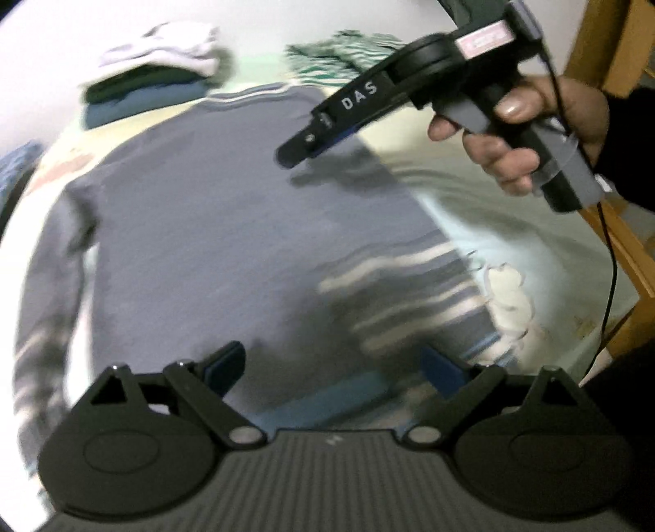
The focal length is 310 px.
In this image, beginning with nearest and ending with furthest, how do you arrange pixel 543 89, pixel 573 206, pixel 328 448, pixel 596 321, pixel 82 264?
pixel 328 448, pixel 543 89, pixel 573 206, pixel 82 264, pixel 596 321

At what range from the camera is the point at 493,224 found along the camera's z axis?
0.943 feet

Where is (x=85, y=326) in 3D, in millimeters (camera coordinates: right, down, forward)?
(-191, 40, 170)

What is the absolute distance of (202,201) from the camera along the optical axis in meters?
0.239

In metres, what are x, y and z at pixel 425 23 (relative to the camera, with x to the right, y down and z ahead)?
(0.244, -0.695, 0.610)

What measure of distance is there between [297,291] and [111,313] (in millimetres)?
145

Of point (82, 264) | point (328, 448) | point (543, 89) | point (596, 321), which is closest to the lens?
point (328, 448)

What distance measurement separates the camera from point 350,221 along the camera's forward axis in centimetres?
23.5

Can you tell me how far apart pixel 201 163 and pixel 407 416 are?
28.3 centimetres

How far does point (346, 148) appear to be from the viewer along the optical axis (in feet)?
0.970

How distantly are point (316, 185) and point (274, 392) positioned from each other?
174 mm

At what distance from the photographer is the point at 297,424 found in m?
0.149

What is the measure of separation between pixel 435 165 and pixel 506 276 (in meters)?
0.167

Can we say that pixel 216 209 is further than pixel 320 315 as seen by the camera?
Yes

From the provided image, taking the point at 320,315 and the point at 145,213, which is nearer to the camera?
the point at 320,315

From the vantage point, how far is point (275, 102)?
0.372 m

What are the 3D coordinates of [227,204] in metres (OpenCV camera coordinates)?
(-0.091, -0.057, 0.236)

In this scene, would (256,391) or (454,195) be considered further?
(454,195)

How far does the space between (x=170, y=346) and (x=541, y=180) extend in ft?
0.873

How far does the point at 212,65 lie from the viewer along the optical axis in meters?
0.387

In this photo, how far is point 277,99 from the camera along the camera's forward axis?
0.376m

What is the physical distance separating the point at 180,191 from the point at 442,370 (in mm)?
257

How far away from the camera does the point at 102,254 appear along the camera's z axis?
0.207 metres
